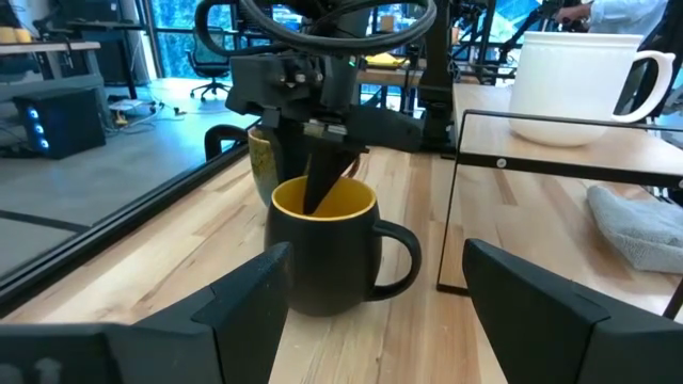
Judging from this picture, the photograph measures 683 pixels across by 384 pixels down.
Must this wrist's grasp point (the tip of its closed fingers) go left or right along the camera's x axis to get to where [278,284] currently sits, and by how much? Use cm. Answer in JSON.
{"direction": "left", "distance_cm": 2.7}

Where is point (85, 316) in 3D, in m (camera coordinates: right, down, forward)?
(-0.231, 0.108, 0.305)

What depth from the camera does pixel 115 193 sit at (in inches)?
93.00

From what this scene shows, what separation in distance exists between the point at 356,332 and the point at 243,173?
390mm

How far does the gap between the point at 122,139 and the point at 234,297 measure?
398.3 centimetres

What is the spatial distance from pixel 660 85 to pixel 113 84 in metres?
4.756

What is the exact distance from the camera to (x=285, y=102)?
0.895 feet

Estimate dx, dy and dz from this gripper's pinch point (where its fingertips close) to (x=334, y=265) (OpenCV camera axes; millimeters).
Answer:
(-18, 36, 163)

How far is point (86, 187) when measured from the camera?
95.82 inches

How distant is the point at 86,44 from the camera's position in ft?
9.828

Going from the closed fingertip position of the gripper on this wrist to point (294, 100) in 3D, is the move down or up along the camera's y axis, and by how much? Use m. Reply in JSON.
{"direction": "up", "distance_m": 0.093}

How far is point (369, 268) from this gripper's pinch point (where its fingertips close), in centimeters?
18.7

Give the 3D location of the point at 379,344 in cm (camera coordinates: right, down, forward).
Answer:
(2.9, 12.6, 29.3)

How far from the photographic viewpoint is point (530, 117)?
27.8cm

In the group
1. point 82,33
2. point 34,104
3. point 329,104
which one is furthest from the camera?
point 82,33

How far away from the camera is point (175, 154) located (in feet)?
10.031

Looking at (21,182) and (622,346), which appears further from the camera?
(21,182)

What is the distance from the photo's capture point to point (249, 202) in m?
0.512

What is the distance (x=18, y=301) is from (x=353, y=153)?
0.333 metres

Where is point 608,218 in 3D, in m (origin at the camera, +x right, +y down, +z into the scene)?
(0.354, 0.030, 0.459)

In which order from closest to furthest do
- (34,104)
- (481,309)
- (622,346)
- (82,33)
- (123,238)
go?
(622,346) → (481,309) → (123,238) → (34,104) → (82,33)

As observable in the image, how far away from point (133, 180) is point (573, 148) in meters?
2.852

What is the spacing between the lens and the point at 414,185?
593mm

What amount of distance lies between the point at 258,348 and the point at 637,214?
22.51 inches

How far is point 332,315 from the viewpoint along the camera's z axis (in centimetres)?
29.6

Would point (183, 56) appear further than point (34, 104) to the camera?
Yes
